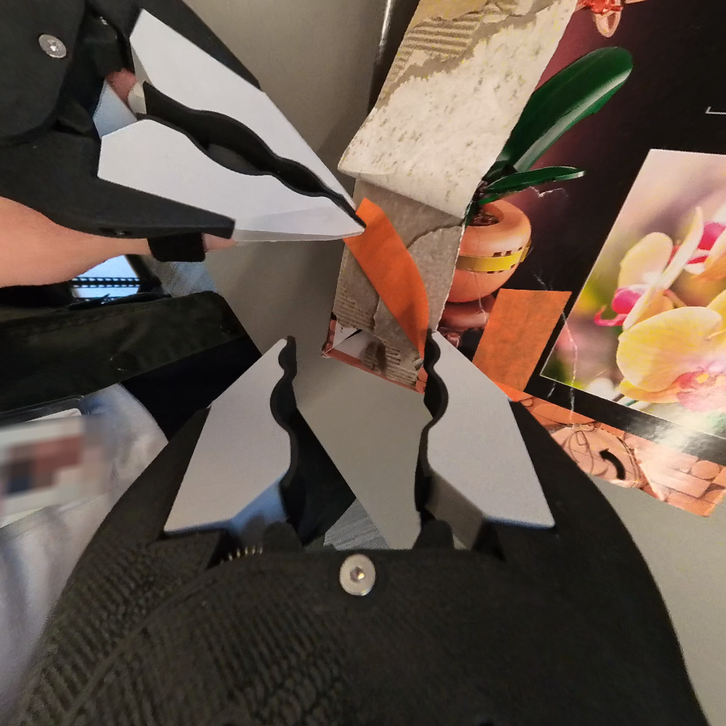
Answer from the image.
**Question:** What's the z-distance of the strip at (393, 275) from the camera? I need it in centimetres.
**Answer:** 15.1 cm

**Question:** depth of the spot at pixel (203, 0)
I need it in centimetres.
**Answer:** 24.5 cm

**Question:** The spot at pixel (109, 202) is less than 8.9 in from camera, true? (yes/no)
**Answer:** Yes

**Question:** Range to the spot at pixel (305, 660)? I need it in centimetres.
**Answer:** 4.1 cm

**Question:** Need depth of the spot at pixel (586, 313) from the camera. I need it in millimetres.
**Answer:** 118 mm

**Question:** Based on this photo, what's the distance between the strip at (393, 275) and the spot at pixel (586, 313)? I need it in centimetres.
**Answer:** 8.3 cm

